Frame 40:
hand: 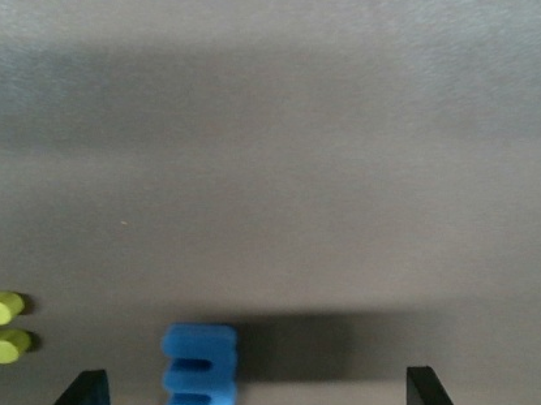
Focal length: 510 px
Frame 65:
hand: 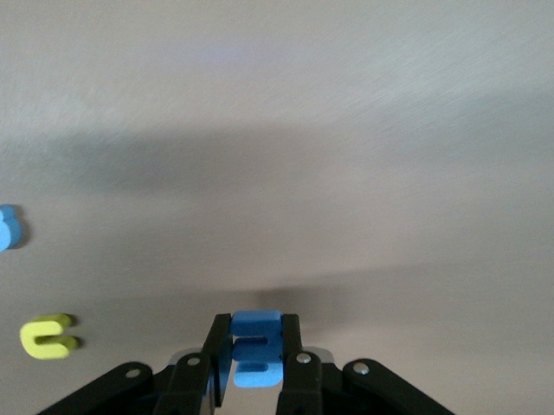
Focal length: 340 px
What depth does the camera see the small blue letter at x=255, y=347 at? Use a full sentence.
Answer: Along the camera's viewing axis, the small blue letter at x=255, y=347 is 145 millimetres out.
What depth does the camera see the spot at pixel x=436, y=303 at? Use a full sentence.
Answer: Looking through the camera, the spot at pixel x=436, y=303 is about 184 millimetres away.
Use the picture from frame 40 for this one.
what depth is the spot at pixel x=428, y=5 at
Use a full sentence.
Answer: The spot at pixel x=428, y=5 has a depth from the camera of 141 millimetres.
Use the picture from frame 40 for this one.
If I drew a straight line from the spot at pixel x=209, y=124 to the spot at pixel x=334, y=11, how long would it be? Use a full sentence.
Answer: A string stretched from the spot at pixel x=209, y=124 to the spot at pixel x=334, y=11 would measure 50 millimetres.
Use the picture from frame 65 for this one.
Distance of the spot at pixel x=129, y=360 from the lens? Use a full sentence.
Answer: Relative to the camera, the spot at pixel x=129, y=360 sits at a depth of 194 millimetres.
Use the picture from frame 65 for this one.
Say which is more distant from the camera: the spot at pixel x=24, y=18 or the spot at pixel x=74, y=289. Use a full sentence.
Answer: Of the spot at pixel x=24, y=18 and the spot at pixel x=74, y=289, the more distant from the viewpoint is the spot at pixel x=74, y=289.
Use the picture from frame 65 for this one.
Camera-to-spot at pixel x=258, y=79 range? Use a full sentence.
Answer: From the lens, the spot at pixel x=258, y=79 is about 156 millimetres away.
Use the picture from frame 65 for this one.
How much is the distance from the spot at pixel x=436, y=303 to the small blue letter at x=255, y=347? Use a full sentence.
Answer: Measured point to point, the spot at pixel x=436, y=303 and the small blue letter at x=255, y=347 are 105 millimetres apart.
